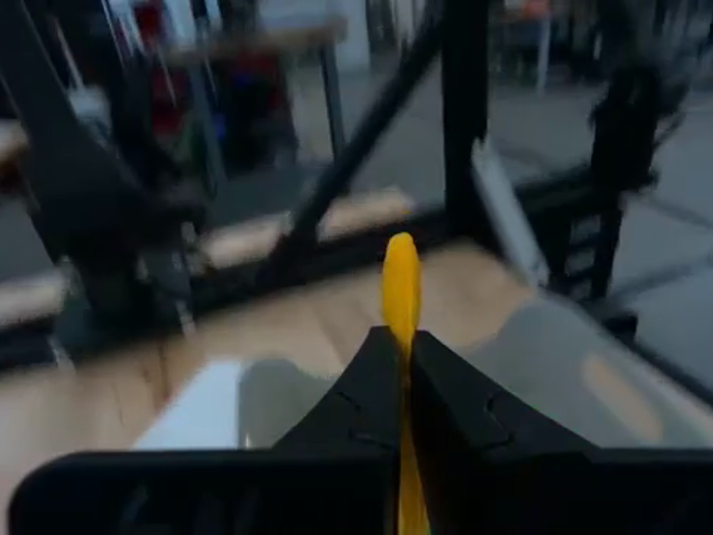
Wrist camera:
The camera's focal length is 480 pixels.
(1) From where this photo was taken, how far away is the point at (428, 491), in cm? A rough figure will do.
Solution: Close to 8 cm.
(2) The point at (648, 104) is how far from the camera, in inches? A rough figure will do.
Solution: About 20 in from the camera.
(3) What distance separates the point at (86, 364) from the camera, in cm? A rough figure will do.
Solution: Depth: 42 cm.
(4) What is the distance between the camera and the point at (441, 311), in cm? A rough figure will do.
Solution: I'd say 44 cm.
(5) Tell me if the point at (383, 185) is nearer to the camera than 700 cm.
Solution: Yes
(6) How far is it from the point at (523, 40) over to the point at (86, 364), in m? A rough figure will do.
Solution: They're about 4.53 m apart.
